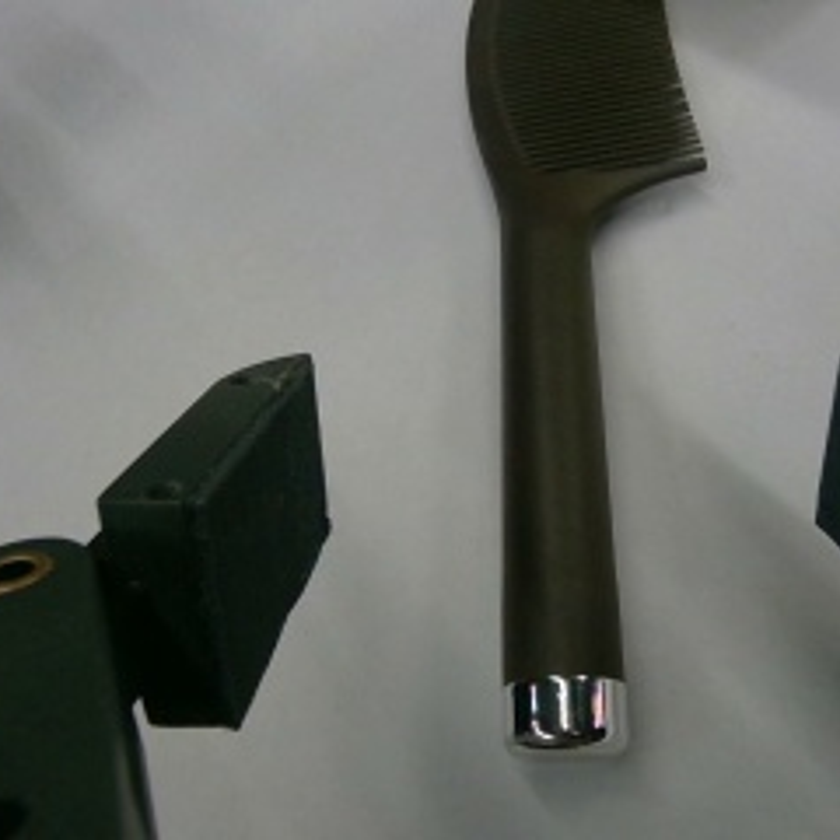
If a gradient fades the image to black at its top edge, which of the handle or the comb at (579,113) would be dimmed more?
The comb
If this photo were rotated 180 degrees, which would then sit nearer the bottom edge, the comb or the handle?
The comb
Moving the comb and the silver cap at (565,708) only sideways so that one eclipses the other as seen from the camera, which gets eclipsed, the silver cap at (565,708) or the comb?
The comb
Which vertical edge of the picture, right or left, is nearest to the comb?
Right
